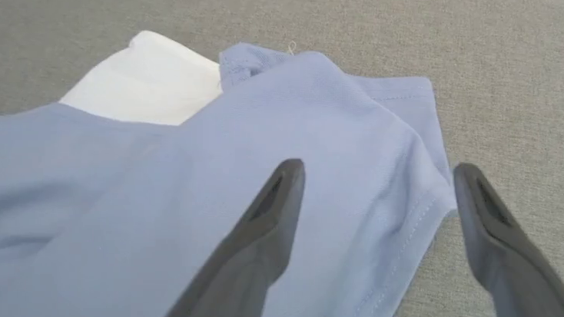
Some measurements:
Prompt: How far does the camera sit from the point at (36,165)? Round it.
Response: Close to 10 inches.

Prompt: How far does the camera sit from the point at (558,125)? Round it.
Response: Close to 8 inches.

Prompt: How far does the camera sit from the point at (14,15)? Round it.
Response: Close to 13 inches.

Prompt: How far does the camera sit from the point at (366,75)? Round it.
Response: Close to 10 inches.

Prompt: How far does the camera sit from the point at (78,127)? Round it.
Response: Close to 10 inches.

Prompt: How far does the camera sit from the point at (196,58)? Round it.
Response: Close to 11 inches.

